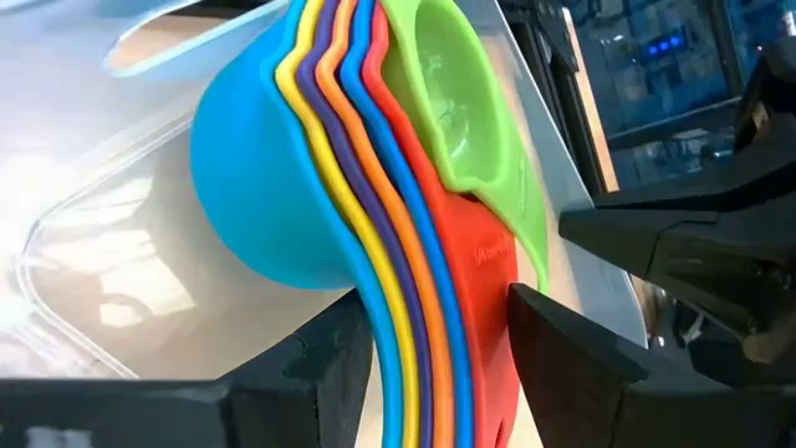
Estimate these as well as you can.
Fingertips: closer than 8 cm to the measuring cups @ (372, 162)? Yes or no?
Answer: yes
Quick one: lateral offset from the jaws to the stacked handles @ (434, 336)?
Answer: 0.3 cm left
